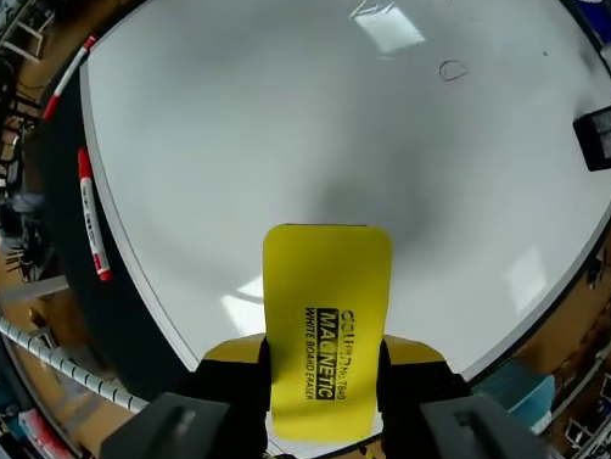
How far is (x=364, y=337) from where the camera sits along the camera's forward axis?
0.293ft

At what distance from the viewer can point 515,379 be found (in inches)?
7.37

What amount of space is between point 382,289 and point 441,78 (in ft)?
0.670

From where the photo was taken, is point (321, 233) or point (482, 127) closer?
point (321, 233)

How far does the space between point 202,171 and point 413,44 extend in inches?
8.72

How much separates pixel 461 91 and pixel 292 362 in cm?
24.7

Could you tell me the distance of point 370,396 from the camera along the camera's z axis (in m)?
0.087

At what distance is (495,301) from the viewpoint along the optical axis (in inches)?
7.17

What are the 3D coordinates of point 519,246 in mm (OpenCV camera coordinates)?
(200, 17, 179)

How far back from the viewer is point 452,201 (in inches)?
7.17

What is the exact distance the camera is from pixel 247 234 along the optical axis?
0.190 metres

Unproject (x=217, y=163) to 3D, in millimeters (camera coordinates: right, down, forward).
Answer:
(-70, -51, 190)

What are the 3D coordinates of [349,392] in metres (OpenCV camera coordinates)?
(0.017, 0.066, 0.088)

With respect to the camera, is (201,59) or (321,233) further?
(201,59)

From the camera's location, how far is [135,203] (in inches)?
7.67

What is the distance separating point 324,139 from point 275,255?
0.404ft

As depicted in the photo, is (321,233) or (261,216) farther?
(261,216)

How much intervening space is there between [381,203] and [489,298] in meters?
0.137

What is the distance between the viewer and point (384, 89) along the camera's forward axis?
0.598 feet

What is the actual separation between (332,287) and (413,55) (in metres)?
0.218

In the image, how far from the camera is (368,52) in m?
0.182
